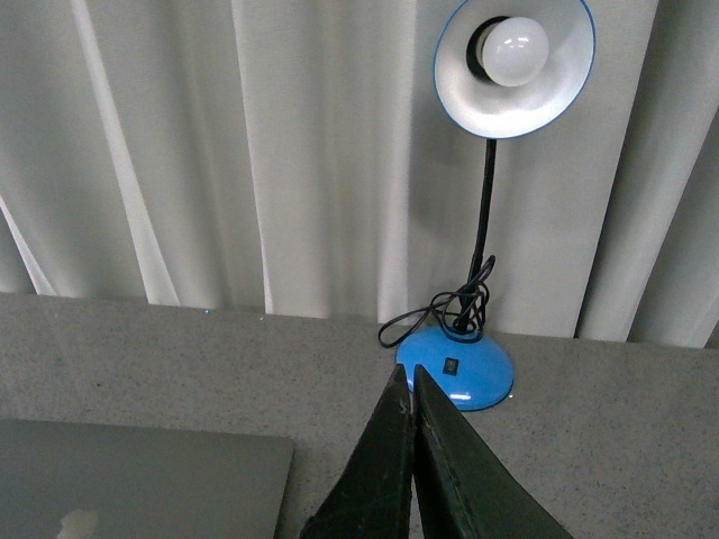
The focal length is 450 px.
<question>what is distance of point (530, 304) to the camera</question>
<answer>From the look of it, point (530, 304) is 58.1 cm from the camera.</answer>
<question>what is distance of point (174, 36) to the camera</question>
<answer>From the look of it, point (174, 36) is 47.8 cm from the camera.</answer>
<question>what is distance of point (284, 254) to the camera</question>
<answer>From the look of it, point (284, 254) is 57.6 cm from the camera.</answer>
